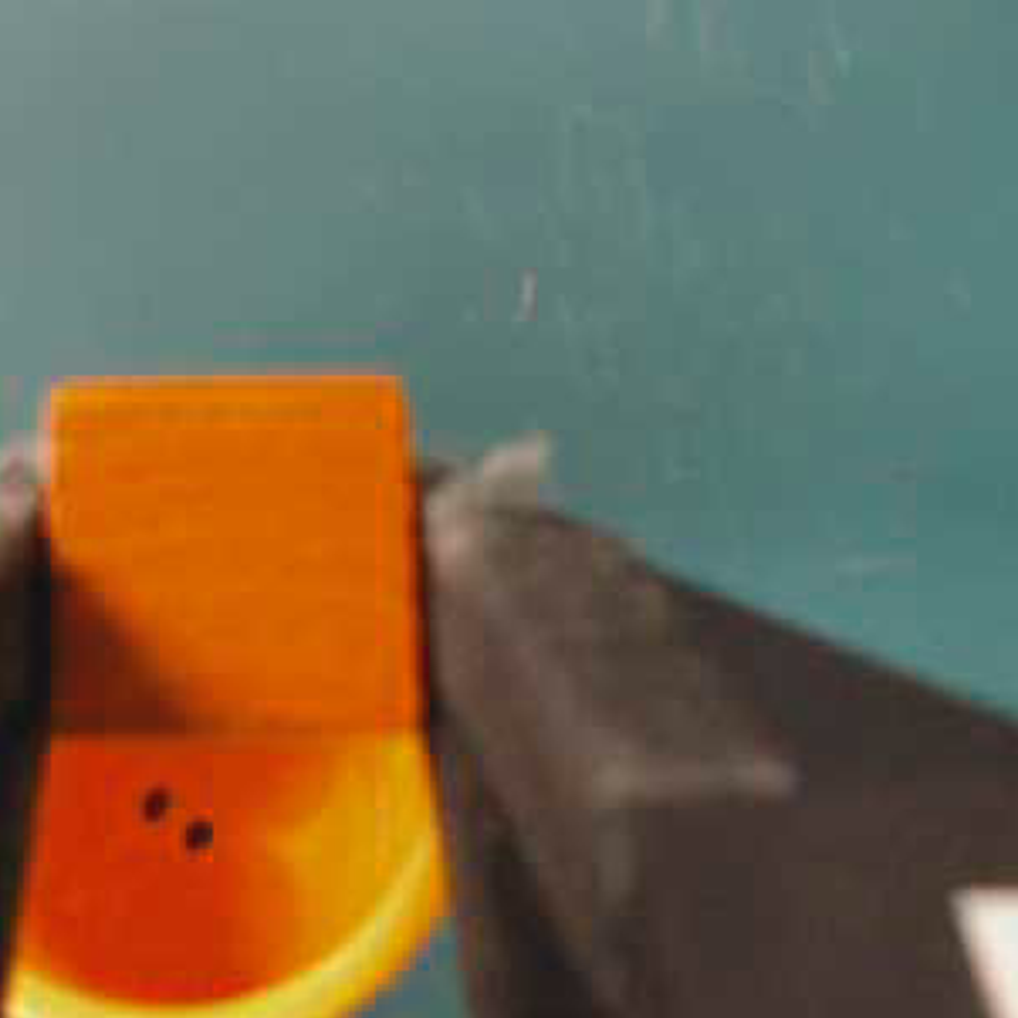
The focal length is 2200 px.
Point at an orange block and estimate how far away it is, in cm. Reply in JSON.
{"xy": [224, 556], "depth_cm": 13.9}
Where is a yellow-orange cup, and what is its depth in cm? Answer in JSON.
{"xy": [218, 908], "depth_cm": 22.9}
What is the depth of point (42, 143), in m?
0.279
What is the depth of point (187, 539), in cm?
13.9
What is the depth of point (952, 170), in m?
0.278
